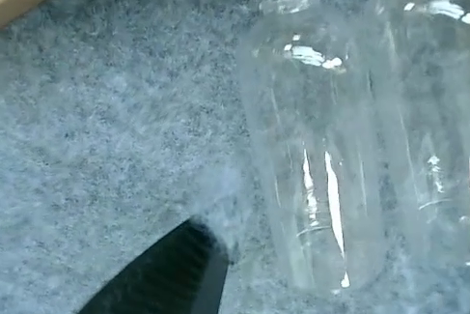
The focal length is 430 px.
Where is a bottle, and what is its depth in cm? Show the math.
Location: (305, 84)
Edge pixels: (252, 139), (370, 114)
Span in the image = √((370 − 252)² + (139 − 114)²) = 121 px
True span ≈ 4.8 cm
Depth = focal length × true span ÷ span in the image = 430 × 4.8 ÷ 121 = 17.1 cm
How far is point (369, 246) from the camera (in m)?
0.19
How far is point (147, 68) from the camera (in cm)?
17.0
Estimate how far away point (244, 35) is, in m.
0.16
